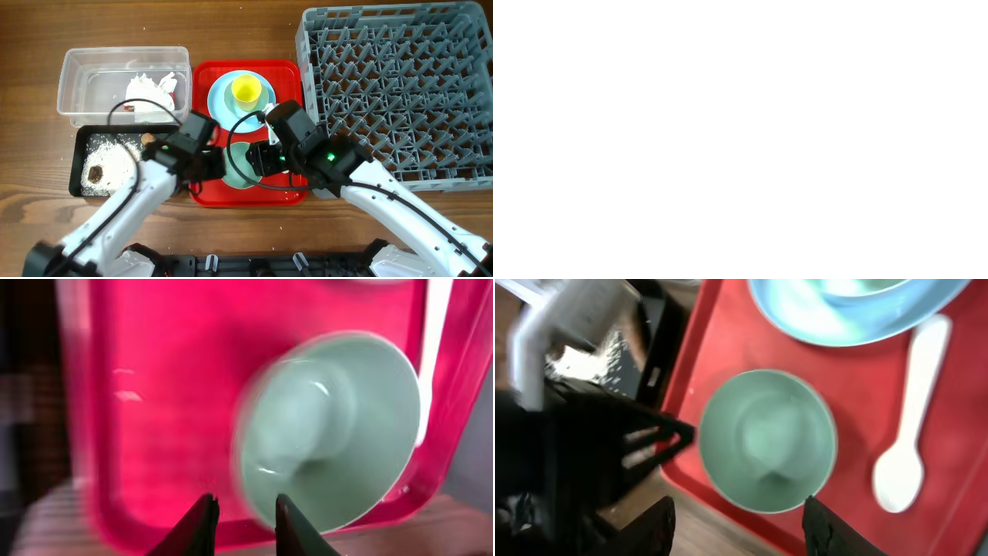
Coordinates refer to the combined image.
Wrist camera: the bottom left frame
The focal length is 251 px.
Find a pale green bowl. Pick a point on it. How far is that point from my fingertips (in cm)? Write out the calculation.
Where the fingertips would meet: pixel (245, 506), depth ≈ 9.5 cm
Pale green bowl: pixel (330, 429), depth ≈ 18.4 cm
Ahead = object depth - fingertip depth = 18.4 - 9.5 = 8.9 cm
Right of the fingertips ≈ 6.3 cm
Down from the fingertips ≈ -2.5 cm
Total distance = sqrt(ahead^2 + right^2 + down^2) = sqrt(8.9^2 + 6.3^2 + (-2.5)^2) = 11.2 cm
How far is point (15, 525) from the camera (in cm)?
14.3
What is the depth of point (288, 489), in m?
0.18
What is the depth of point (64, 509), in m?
0.15
